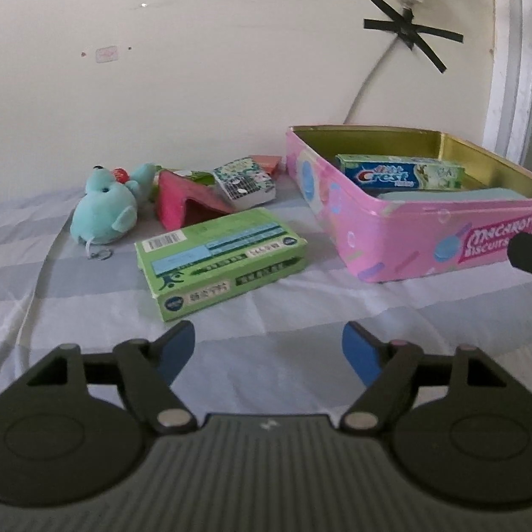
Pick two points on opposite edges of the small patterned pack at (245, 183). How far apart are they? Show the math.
Physical size ≈ 5.7 cm
Endpoints: (224, 192), (268, 174)
Size in the image = sqrt((268 - 224)^2 + (192 - 174)^2) = 48 px
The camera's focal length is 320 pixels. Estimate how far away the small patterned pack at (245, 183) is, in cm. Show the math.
Depth = focal length * physical size / size in the image = 320 * 5.7 / 48 = 38.0 cm
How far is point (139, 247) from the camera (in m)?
0.252
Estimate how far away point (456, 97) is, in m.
0.515
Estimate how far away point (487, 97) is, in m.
0.520
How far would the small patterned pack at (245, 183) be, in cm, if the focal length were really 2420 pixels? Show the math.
Depth = focal length * physical size / size in the image = 2420 * 5.7 / 48 = 287.4 cm
